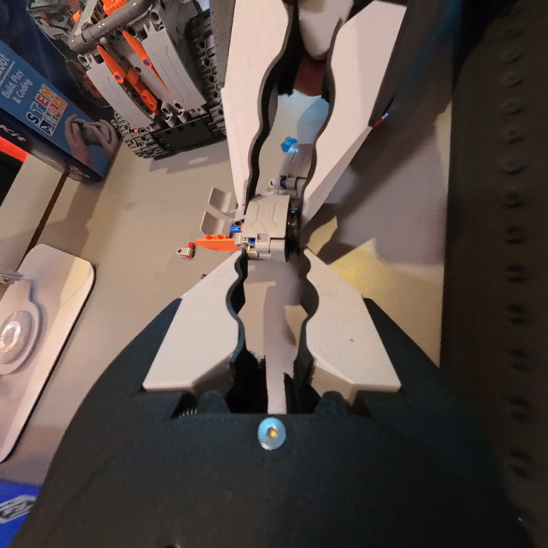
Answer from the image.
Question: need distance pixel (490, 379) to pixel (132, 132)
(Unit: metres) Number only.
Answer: 0.361

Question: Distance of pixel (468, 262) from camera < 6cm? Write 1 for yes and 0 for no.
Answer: 0

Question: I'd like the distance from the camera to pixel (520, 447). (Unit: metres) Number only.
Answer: 0.102

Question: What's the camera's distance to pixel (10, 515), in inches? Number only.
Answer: 6.4

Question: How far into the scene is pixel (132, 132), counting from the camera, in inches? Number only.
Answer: 9.9

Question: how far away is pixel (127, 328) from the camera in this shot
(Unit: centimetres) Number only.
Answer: 22.8

